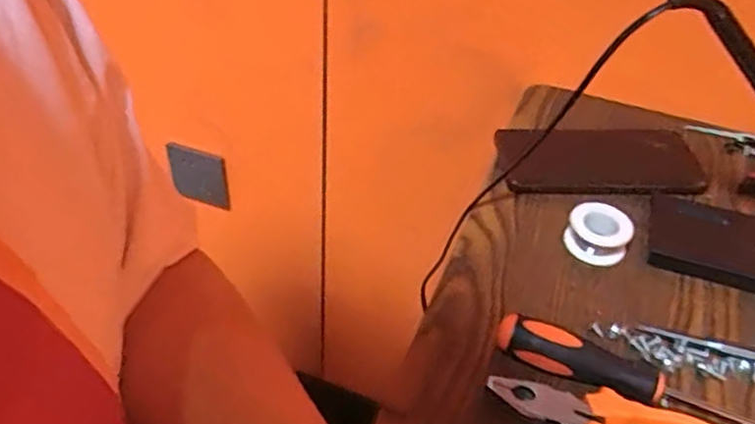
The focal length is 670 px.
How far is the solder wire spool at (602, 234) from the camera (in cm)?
47.5
